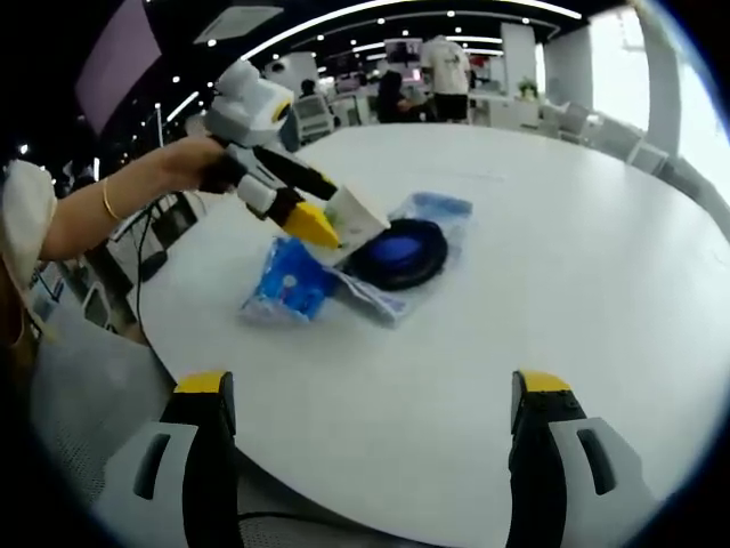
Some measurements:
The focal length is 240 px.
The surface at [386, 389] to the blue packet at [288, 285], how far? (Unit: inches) It's about 6.2 inches.
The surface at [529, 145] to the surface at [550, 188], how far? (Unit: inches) It's about 14.9 inches.
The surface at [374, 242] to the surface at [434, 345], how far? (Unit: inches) It's about 5.9 inches.
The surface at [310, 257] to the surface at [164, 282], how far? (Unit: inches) It's about 14.1 inches.
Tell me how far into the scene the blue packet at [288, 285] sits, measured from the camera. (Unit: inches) The depth is 10.5 inches.
